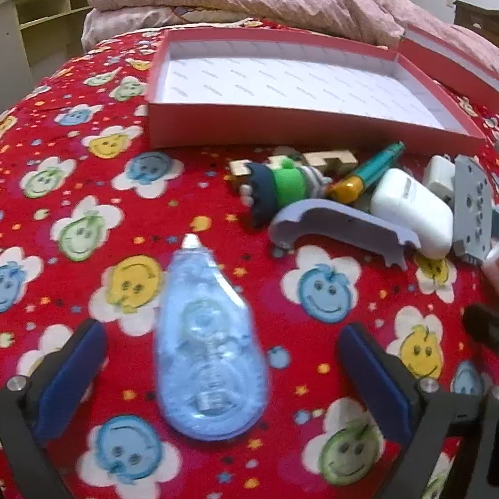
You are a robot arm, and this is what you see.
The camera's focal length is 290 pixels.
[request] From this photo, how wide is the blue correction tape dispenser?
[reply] Approx. 0.039 m
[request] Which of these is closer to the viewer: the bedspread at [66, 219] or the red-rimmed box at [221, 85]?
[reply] The bedspread
